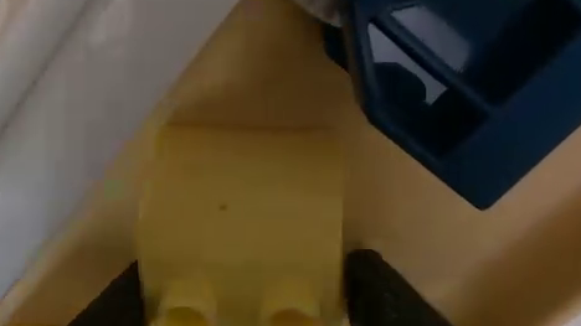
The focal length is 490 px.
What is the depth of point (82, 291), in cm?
10.2
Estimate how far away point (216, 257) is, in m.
0.07
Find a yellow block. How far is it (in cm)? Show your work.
Location: (240, 206)
Edges: (139, 263), (342, 255)
Apparent size = sqrt((342 - 139)^2 + (263 - 255)^2) = 203 px
Physical size: about 3.1 cm
Depth = focal length * physical size / apparent size = 490 * 3.1 / 203 = 7.5 cm
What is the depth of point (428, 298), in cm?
9.6
